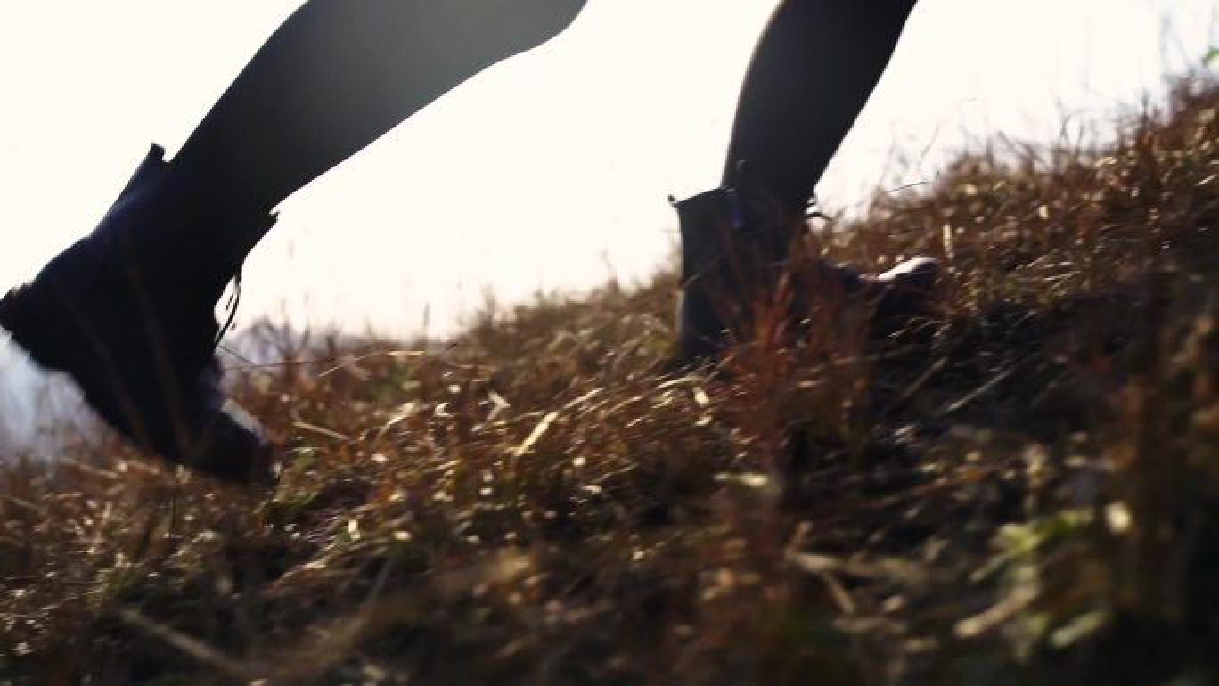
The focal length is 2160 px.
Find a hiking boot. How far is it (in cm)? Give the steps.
Location: (769, 277)
Edges: (681, 262), (931, 296)
Size in the image = sqrt((931 - 681)^2 + (296 - 262)^2) = 252 px
Physical size ≈ 26.0 cm
Depth = focal length * physical size / size in the image = 2160 * 26.0 / 252 = 222.9 cm
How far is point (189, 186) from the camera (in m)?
2.128
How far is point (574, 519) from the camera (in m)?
1.985
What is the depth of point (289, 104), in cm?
211.6
